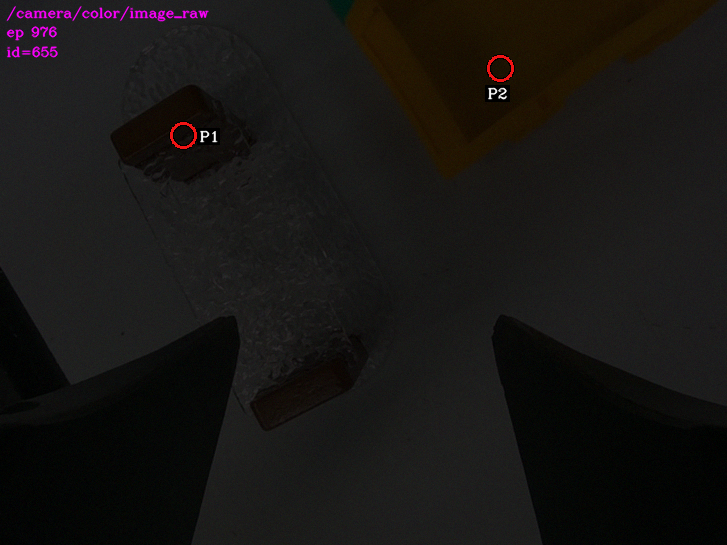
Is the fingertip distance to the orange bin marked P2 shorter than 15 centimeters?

no

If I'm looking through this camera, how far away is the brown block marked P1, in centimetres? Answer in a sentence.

Its depth is about 25.7 centimeters.

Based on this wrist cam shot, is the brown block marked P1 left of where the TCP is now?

yes

